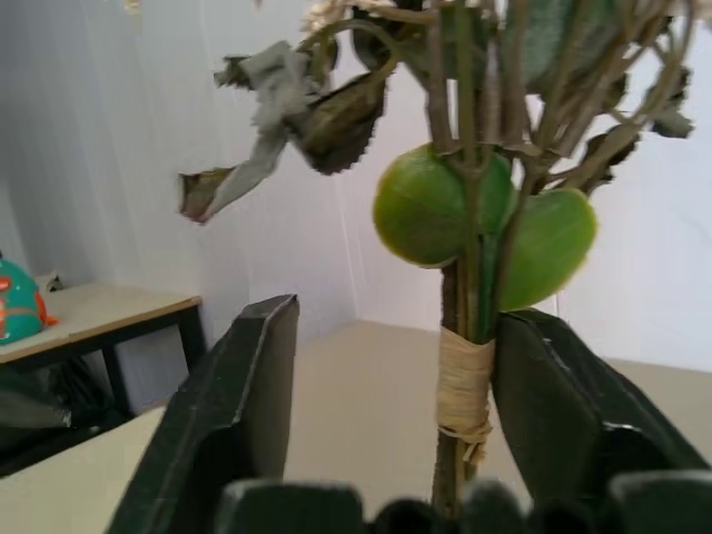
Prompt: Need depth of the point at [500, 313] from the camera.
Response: 3.6 in

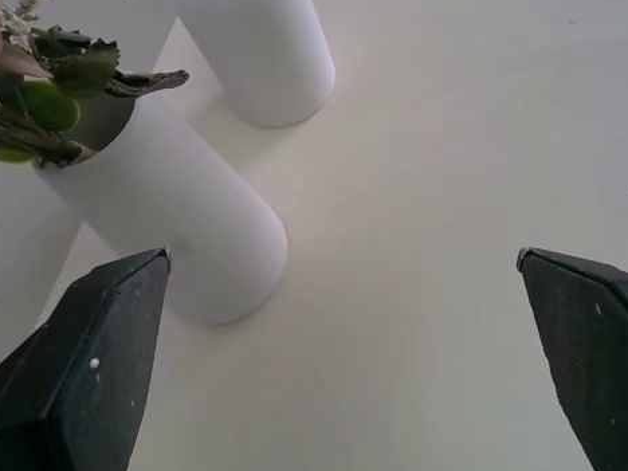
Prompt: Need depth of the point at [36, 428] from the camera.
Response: 2.2 in

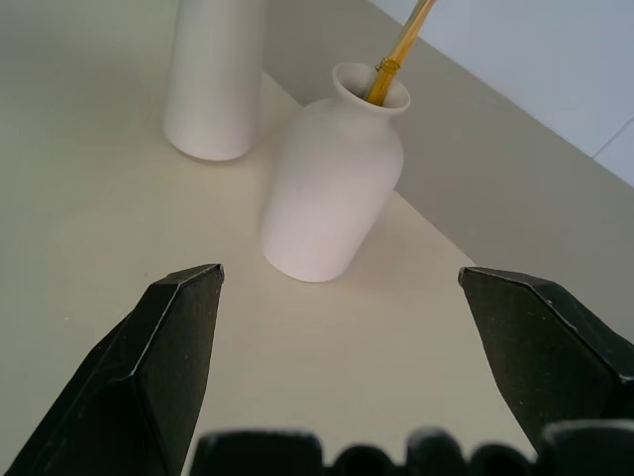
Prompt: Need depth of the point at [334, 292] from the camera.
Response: 12.2 in

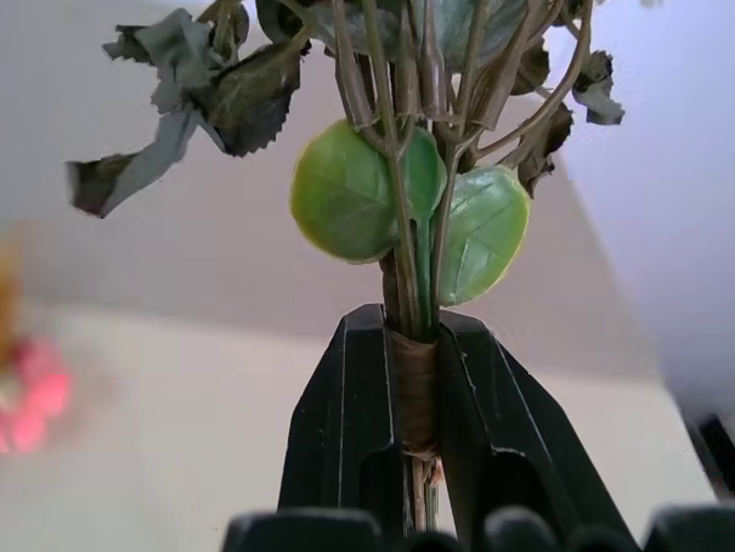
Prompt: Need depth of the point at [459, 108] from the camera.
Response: 3.3 in

